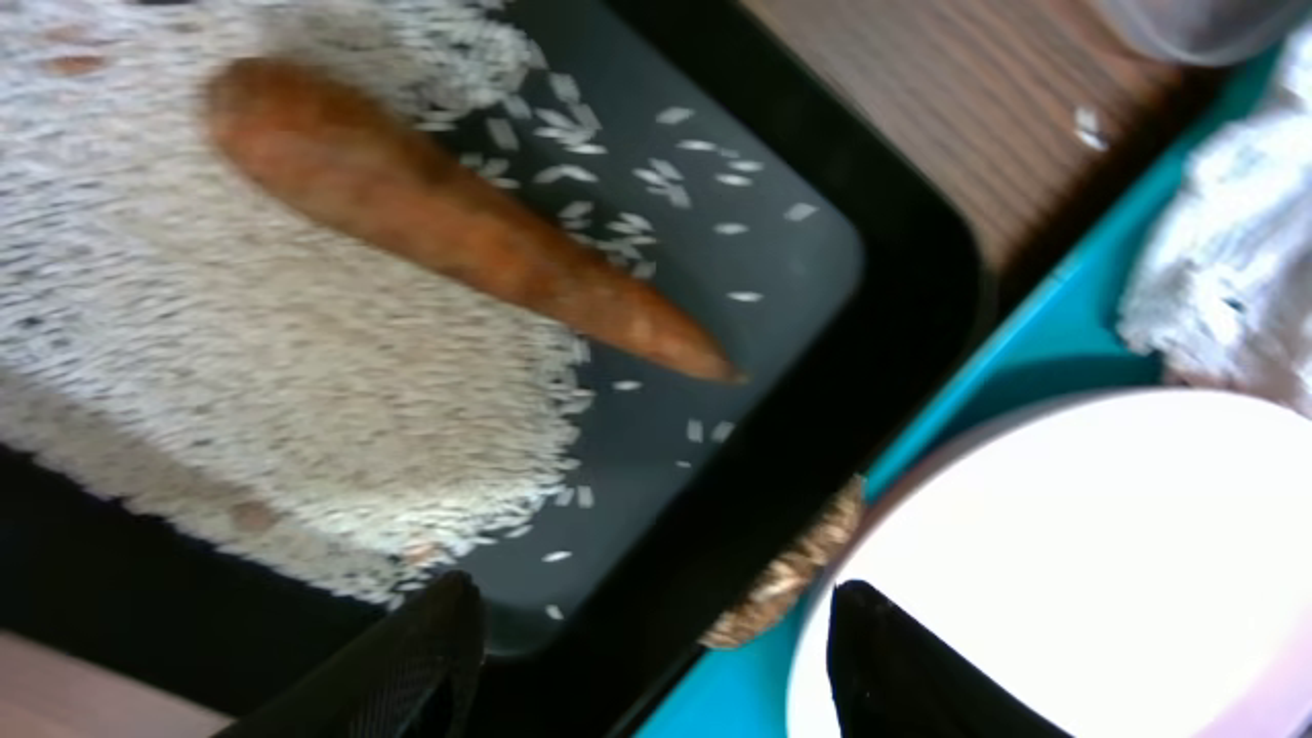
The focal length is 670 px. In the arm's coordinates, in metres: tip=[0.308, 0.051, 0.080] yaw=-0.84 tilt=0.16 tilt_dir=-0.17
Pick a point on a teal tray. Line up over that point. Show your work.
Teal tray: pixel (1050, 355)
Spot straight below the gripper: (615, 385)
Gap right in the image ≈ 0.121 m
Gap up in the image ≈ 0.006 m
Image right, in the arm's axes = (cos(yaw), sin(yaw)) = (cos(-0.84), sin(-0.84)) = (0.667, -0.745)
Image up, in the arm's axes = (-sin(yaw), cos(yaw)) = (0.745, 0.667)
Move = gap right × image right + gap up × image up = 0.121 × (0.667, -0.745) + 0.006 × (0.745, 0.667) = (0.085, -0.086) m
Goal = tip + move = (0.308, 0.051) + (0.085, -0.086) = (0.393, -0.035) m
Distance to move = √(0.085² + (-0.086)²) = 0.121 m
Lined up before the move (within 0.02 m)? 0.121 ≥ 0.02, so no
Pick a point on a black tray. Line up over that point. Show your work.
Black tray: pixel (857, 331)
Spot straight below the gripper: (615, 385)
Gap right in the image ≈ 0.064 m
Gap up in the image ≈ 0.013 m
Image right, in the arm's axes = (cos(yaw), sin(yaw)) = (cos(-0.84), sin(-0.84)) = (0.667, -0.745)
Image up, in the arm's axes = (-sin(yaw), cos(yaw)) = (0.745, 0.667)
Move = gap right × image right + gap up × image up = 0.064 × (0.667, -0.745) + 0.013 × (0.745, 0.667) = (0.052, -0.039) m
Goal = tip + move = (0.308, 0.051) + (0.052, -0.039) = (0.360, 0.012) m
Distance to move = √(0.052² + (-0.039)²) = 0.065 m
Lined up before the move (within 0.02 m)? 0.065 ≥ 0.02, so no
